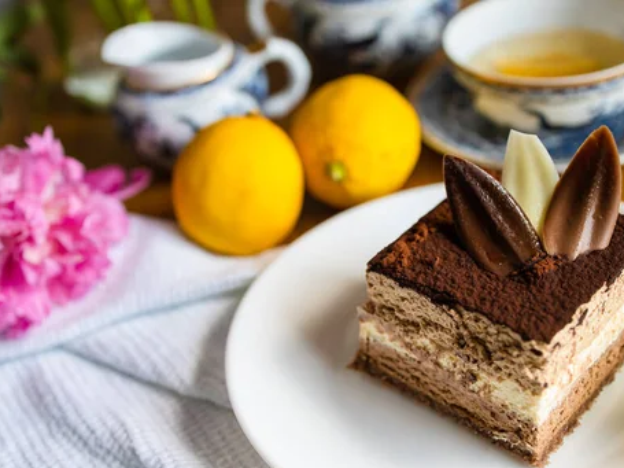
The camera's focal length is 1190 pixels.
range to the yellow lemon at [239, 185]: 0.55 metres.
depth to the blue patterned saucer at [561, 144]: 0.60 metres.
depth to the surface at [51, 389]: 0.54 metres.
Euclidean the blue patterned saucer at [561, 144]–the surface at [494, 424]: 0.18 metres.
depth of the surface at [494, 424]: 0.49 metres.
depth at the surface at [185, 325]: 0.56 metres.
